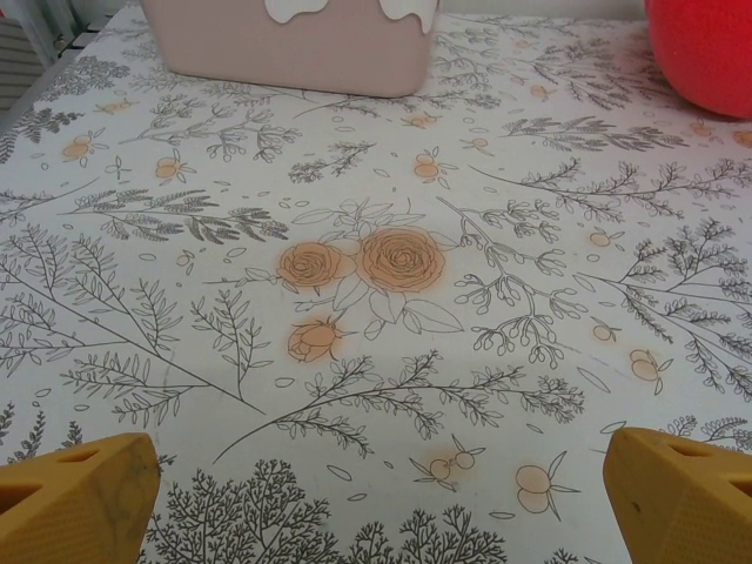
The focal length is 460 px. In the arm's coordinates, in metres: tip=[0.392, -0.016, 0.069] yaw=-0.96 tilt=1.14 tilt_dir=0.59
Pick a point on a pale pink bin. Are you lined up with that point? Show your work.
Pale pink bin: pixel (346, 47)
Spot straight below the gripper: (373, 527)
Error right in the image: about -0.016 m
Error up in the image: about 0.244 m
Image right, in the arm's axes = (cos(yaw), sin(yaw)) = (cos(-0.96), sin(-0.96)) = (0.574, -0.819)
Image up, in the arm's axes = (-sin(yaw), cos(yaw)) = (0.819, 0.574)
Move = error right * image right + error up * image up = -0.016 * (0.574, -0.819) + 0.244 * (0.819, 0.574) = (0.191, 0.153) m
Target = tip + move = (0.392, -0.016) + (0.191, 0.153) = (0.583, 0.137) m
Length of the move = sqrt(0.191^2 + 0.153^2) = 0.245 m
Lined up (within 0.02 m)? 0.245 >= 0.02, so no
